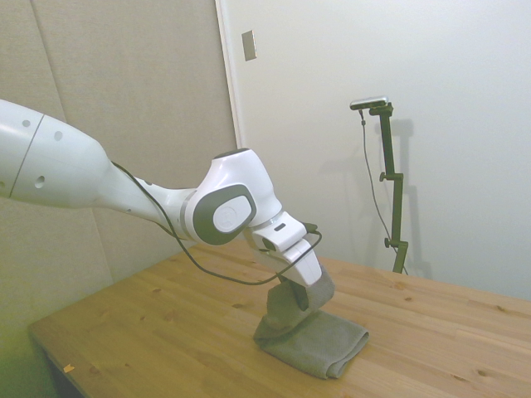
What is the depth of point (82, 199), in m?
0.417
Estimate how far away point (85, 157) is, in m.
0.399
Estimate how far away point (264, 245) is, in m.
0.571
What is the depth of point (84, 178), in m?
0.400
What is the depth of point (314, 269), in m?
0.550
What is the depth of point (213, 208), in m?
0.492
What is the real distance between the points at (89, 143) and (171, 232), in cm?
23.0
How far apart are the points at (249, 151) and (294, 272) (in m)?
0.221
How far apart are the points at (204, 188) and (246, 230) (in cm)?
11.7
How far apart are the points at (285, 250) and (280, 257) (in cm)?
5.1
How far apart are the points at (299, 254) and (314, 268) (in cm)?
3.7
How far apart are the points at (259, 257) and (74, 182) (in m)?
0.391
